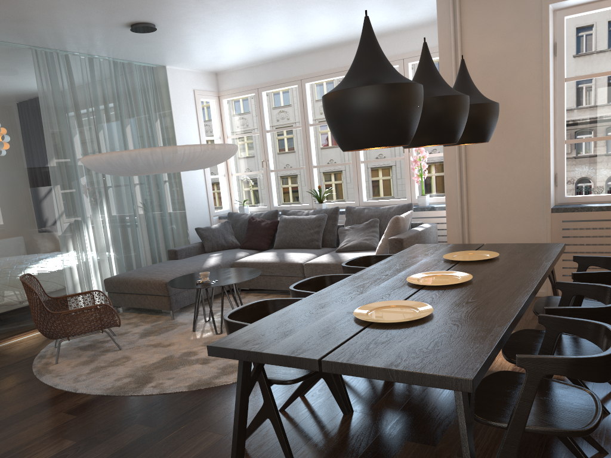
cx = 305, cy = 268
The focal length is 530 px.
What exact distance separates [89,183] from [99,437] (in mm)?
3560

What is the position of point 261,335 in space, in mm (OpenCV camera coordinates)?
(-189, 285, 2249)

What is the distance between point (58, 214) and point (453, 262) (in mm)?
4074

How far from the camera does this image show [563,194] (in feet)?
15.7

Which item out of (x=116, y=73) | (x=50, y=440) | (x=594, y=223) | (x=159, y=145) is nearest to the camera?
(x=50, y=440)

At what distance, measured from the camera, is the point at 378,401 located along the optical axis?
10.0 feet

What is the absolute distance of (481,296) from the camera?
2520 mm

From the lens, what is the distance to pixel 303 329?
2276mm

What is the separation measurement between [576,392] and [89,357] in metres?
3.63

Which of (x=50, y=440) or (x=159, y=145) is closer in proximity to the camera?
(x=50, y=440)

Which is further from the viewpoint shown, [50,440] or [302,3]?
[302,3]

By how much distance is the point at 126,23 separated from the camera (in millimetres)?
4750

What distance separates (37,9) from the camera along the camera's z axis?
164 inches

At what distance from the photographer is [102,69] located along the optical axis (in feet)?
19.2

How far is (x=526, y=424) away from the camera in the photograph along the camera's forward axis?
1.85m

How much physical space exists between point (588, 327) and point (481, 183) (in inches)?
121

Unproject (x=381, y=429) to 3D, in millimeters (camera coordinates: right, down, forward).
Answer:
(394, 831, 2732)

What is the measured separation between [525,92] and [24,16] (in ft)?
14.0

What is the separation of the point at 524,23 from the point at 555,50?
1.29ft

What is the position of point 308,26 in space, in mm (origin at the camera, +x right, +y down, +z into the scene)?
(28, -2497, 5438)

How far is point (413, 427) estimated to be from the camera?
8.92ft

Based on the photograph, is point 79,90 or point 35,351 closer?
point 35,351

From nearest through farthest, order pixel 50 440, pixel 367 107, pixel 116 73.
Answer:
pixel 367 107 < pixel 50 440 < pixel 116 73
